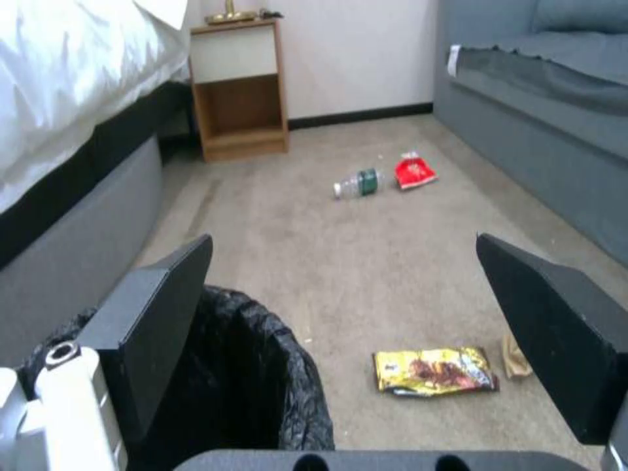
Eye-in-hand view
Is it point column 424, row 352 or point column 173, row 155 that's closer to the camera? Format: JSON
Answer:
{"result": "point column 424, row 352"}
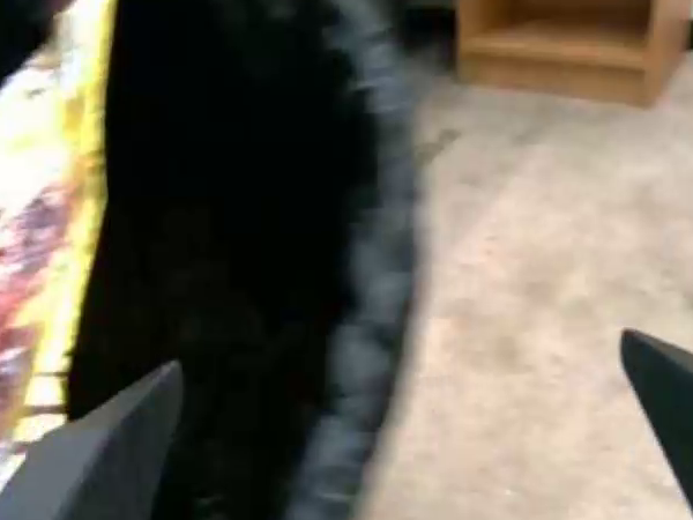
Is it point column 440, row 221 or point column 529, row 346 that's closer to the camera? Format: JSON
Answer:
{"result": "point column 529, row 346"}
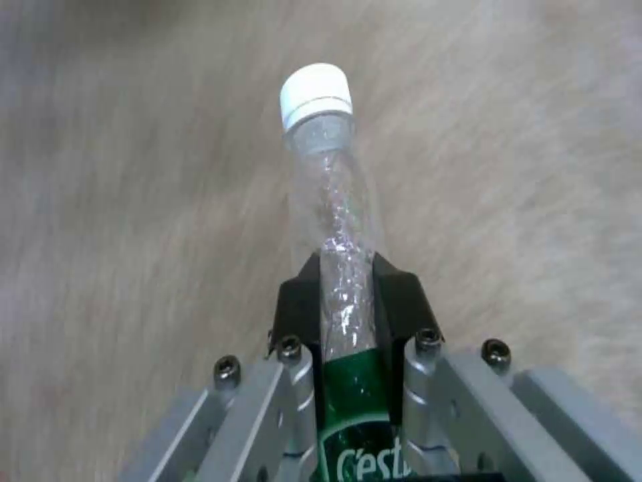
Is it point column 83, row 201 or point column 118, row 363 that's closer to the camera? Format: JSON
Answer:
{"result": "point column 118, row 363"}
